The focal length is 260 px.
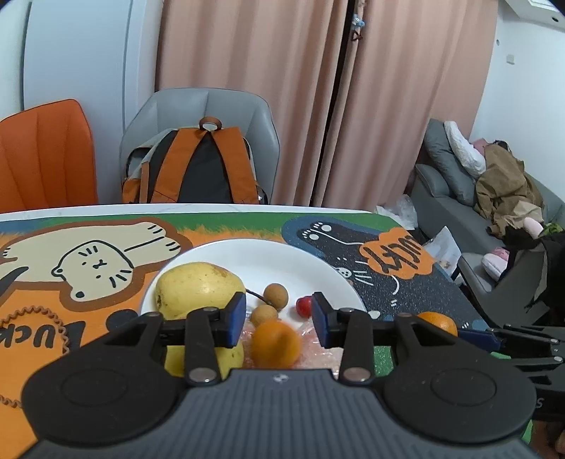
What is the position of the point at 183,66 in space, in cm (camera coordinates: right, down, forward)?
(-50.3, -87.5, 109.3)

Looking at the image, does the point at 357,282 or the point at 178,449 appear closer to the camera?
the point at 178,449

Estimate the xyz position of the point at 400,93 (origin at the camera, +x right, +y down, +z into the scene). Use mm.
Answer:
(799, -944, 1430)

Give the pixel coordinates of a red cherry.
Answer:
[304,305]

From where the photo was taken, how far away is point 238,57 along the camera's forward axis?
113.3 centimetres

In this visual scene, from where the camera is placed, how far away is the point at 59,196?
0.699 m

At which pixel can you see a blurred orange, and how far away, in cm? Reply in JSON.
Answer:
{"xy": [276, 344], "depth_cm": 17.2}

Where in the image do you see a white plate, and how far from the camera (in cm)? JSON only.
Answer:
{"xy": [268, 258], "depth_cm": 29.8}

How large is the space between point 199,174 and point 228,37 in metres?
0.978

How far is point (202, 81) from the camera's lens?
3.866 feet

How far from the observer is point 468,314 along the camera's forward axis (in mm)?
304

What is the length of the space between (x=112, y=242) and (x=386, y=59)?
1.704 meters

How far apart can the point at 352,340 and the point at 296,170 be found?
1572mm

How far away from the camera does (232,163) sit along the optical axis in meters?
0.642

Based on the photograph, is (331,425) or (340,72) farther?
(340,72)

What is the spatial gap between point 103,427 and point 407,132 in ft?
6.667

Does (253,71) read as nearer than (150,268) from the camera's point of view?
No

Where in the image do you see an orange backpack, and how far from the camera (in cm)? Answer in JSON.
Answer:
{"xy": [198, 166], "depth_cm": 62.3}

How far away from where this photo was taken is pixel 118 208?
381 millimetres

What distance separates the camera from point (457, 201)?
64.96 inches

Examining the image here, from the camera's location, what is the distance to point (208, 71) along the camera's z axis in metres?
1.153

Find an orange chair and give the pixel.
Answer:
(46, 155)
